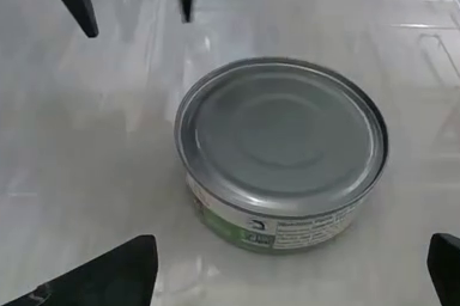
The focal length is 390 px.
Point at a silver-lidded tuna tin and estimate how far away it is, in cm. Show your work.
Location: (282, 129)
Edges: (188, 180), (383, 120)
Size in the image = √((383 − 188)² + (180 − 120)²) = 204 px
Actual size ≈ 8.3 cm
Distance = focal length × actual size / size in the image = 390 × 8.3 / 204 = 15.9 cm
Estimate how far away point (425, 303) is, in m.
0.157
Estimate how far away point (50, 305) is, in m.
0.066
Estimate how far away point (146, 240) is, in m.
0.100
